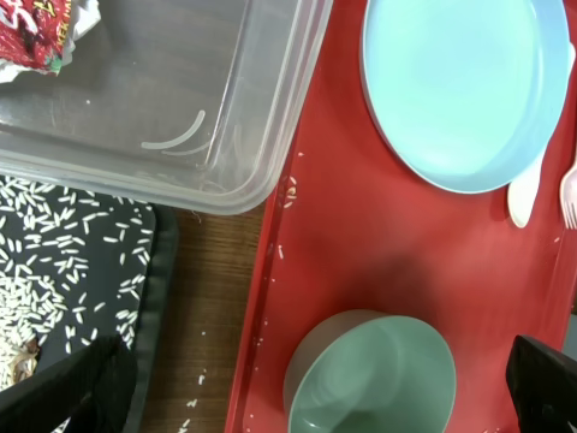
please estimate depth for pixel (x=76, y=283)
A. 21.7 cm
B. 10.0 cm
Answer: A
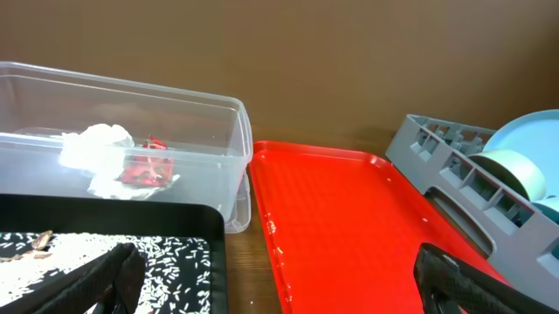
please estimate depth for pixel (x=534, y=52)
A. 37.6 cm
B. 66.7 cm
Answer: B
